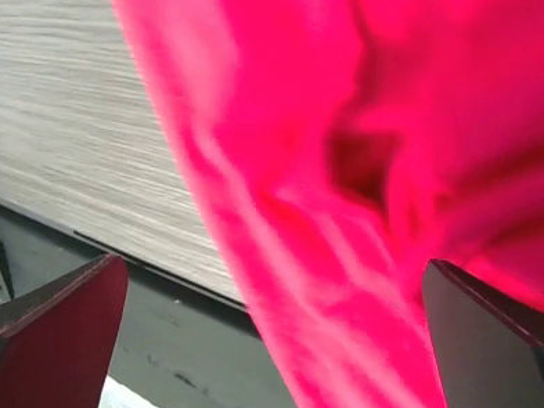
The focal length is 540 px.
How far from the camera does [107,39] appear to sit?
9.38 inches

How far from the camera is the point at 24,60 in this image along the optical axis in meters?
0.287

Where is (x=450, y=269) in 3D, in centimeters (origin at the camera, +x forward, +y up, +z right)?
(13.1, -1.6, 4.3)

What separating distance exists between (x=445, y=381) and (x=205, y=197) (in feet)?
0.403

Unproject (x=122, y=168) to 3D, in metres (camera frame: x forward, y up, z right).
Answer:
(0.275, 0.018, -0.076)

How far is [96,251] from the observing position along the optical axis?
13.02 inches

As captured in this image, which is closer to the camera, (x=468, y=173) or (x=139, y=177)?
(x=468, y=173)

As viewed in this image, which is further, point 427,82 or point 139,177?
point 139,177

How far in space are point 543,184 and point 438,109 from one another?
35 mm

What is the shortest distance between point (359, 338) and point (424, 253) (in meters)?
0.047

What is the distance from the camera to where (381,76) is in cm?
16.1

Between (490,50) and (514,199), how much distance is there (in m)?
0.042

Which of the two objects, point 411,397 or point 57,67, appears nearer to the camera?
point 411,397

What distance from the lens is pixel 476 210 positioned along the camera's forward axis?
0.157 metres

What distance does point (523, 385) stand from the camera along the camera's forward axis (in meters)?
0.087

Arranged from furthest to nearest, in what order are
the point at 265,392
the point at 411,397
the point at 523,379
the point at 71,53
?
the point at 265,392, the point at 71,53, the point at 411,397, the point at 523,379

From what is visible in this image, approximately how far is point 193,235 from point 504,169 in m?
0.155

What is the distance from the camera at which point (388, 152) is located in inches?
6.67

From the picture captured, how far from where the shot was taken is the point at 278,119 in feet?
0.603

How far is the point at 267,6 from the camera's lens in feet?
0.563

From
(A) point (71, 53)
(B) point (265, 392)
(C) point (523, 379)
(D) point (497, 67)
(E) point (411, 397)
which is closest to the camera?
(C) point (523, 379)

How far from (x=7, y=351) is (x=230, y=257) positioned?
0.141 metres

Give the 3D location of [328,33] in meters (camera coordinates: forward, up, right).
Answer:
(0.163, 0.051, 0.017)
